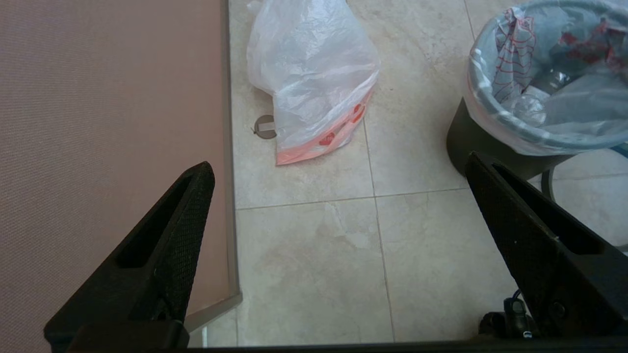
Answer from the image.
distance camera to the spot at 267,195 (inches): 26.5
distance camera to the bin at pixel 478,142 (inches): 22.4
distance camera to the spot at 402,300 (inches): 24.9
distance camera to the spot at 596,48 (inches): 19.7
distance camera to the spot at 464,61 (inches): 30.9
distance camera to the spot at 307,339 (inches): 24.0
